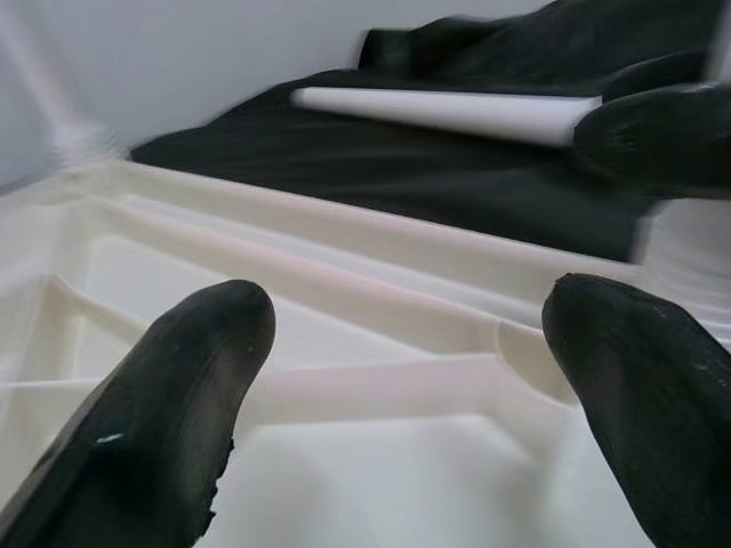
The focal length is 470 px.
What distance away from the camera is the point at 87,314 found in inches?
9.68

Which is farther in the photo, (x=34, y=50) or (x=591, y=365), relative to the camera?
(x=34, y=50)

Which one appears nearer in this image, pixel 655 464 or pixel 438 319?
pixel 655 464

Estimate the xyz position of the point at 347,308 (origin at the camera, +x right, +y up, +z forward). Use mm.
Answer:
(-12, -19, 223)

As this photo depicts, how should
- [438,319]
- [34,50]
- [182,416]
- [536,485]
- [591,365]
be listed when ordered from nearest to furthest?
[182,416]
[591,365]
[536,485]
[438,319]
[34,50]

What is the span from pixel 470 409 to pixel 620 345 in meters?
0.108

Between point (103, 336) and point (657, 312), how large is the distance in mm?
245

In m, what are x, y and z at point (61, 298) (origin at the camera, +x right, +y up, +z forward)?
(-0.174, -0.017, 0.256)

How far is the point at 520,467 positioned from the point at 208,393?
12.0 centimetres

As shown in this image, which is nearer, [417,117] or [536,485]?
[536,485]

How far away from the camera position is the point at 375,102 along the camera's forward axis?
1.423 ft

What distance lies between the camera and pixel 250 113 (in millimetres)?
528

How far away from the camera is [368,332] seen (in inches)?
8.41

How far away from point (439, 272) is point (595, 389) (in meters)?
0.146

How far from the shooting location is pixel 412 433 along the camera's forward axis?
0.173m

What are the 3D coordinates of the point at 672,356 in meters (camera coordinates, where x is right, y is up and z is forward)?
(0.042, -0.013, 0.065)

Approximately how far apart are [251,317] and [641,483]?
0.072 metres

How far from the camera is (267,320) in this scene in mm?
99

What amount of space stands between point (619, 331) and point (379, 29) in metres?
0.603

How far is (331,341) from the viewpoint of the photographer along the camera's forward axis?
21.3cm

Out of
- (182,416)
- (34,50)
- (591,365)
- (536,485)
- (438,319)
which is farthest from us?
(34,50)

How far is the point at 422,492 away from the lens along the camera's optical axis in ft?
0.498

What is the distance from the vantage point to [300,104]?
0.508 metres
